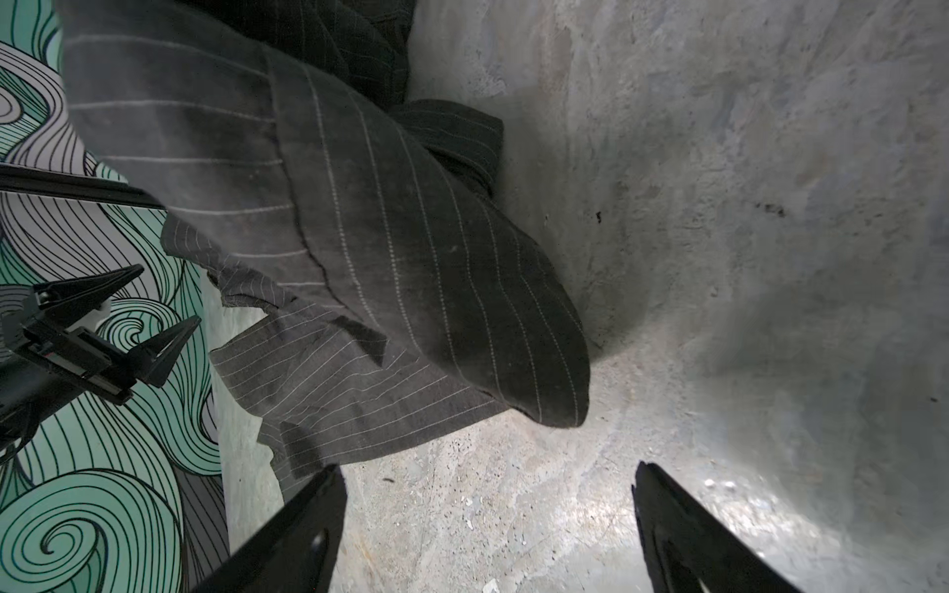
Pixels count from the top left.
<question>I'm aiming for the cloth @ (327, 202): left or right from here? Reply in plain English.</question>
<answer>To line up with the cloth @ (327, 202), the gripper must shift left.</answer>
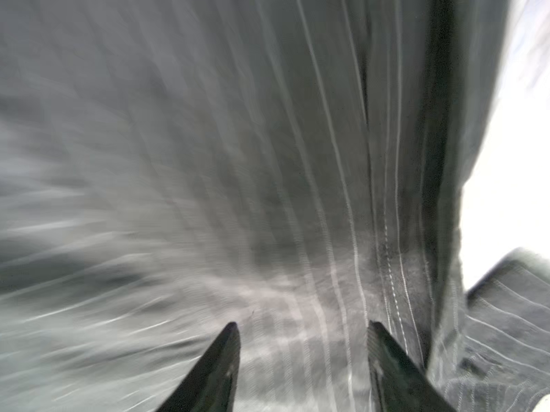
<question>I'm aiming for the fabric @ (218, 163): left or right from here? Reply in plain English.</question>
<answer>To line up with the fabric @ (218, 163), the gripper must shift left.</answer>
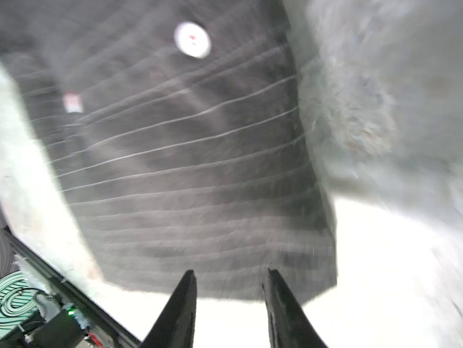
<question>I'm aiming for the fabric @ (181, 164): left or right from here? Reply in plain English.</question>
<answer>To line up with the fabric @ (181, 164), the gripper must shift left.</answer>
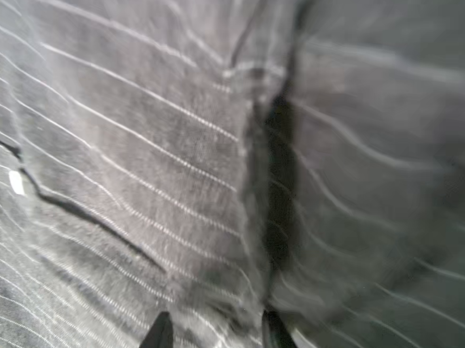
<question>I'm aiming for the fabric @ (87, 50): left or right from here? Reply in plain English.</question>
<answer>To line up with the fabric @ (87, 50), the gripper must shift left.</answer>
